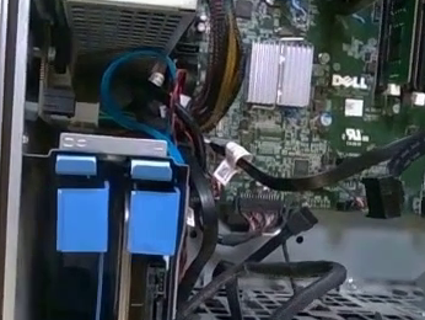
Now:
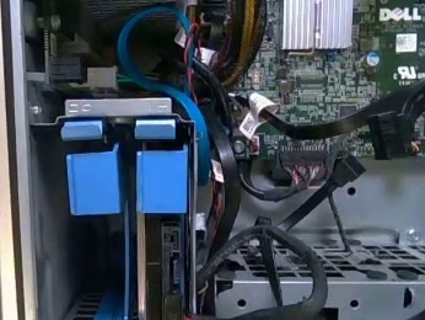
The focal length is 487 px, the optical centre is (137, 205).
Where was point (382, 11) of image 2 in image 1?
[335, 77]
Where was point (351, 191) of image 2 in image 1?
[300, 240]
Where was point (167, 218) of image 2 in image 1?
[154, 259]
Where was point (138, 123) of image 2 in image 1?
[134, 163]
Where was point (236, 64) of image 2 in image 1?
[212, 112]
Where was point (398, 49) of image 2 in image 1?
[347, 113]
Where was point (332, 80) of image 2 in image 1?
[289, 135]
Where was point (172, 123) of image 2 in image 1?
[168, 166]
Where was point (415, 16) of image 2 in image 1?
[362, 85]
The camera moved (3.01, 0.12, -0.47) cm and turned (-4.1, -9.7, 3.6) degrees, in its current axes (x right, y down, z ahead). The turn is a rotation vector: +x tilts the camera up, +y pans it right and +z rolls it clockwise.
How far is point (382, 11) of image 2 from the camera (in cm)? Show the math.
Same point in image 1: (335, 77)
Lens distortion: small
With the camera's turn undone = (335, 77) rotated by (4.1, 9.7, -3.6) degrees = (435, 9)
Parallax in x = 435 - 382 = 53 px
Pixels from centre = 435 - 137 = 298 px
Depth = (focal length * move right - pixels from centre * move ahead) / parallax = (487 * 3.01 - 298 * (-0.47)) / 53 = (1465.87 - (-140.06)) / 53 = 1605.93 / 53 = 30.3 cm
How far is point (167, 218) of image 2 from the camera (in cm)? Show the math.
Same point in image 1: (154, 259)
Lens distortion: small
With the camera's turn undone = (154, 259) rotated by (4.1, 9.7, -3.6) degrees = (240, 221)
Parallax in x = 240 - 167 = 73 px
Pixels from centre = 240 - 137 = 103 px
Depth = (focal length * move right - pixels from centre * move ahead) / parallax = (487 * 3.01 - 103 * (-0.47)) / 73 = (1465.87 - (-48.41)) / 73 = 1514.28 / 73 = 20.7 cm
